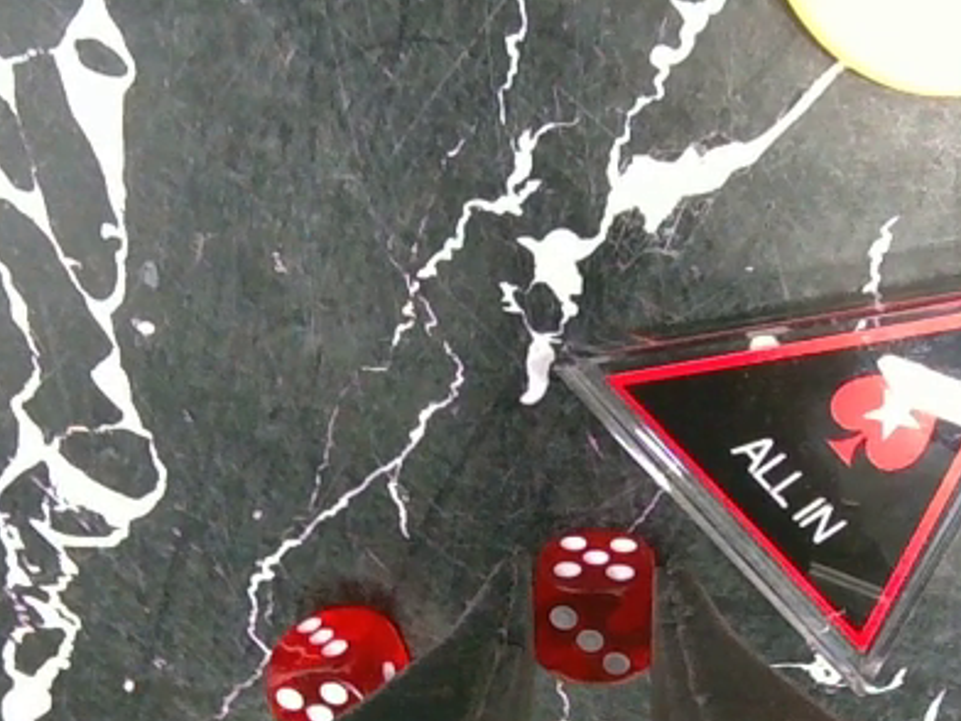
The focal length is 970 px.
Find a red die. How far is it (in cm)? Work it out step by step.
Location: (592, 604)
Endpoints: (594, 530), (594, 682)
Size in pixels = 682 - 530 = 152 px
Actual size: about 2.3 cm
Distance from the camera = focal length * actual size / size in pixels = 970 * 2.3 / 152 = 14.7 cm
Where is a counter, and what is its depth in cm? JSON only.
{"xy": [189, 106], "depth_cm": 12.8}
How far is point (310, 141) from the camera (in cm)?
12.9
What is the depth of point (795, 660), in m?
0.159
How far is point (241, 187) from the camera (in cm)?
13.3
